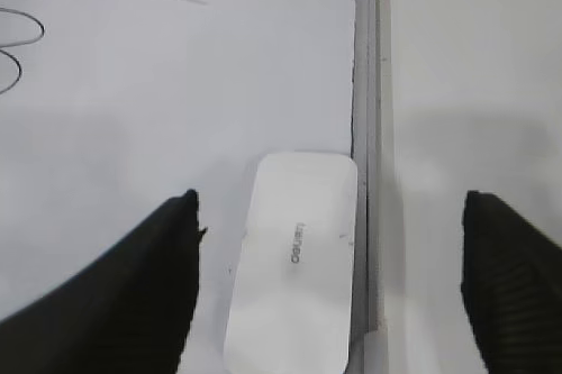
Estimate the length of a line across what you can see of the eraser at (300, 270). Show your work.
True size ≈ 6.2 cm
Endpoints: (237, 265), (352, 274)
Apparent size = √((352 − 237)² + (274 − 265)²) = 115 px
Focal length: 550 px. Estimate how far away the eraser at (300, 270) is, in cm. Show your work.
Depth = focal length × true size / apparent size = 550 × 6.2 / 115 = 29.7 cm
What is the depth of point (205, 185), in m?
0.369
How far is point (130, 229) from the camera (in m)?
0.352
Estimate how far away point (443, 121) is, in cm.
40.4
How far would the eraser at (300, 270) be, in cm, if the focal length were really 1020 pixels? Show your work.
Depth = focal length × true size / apparent size = 1020 × 6.2 / 115 = 55.0 cm
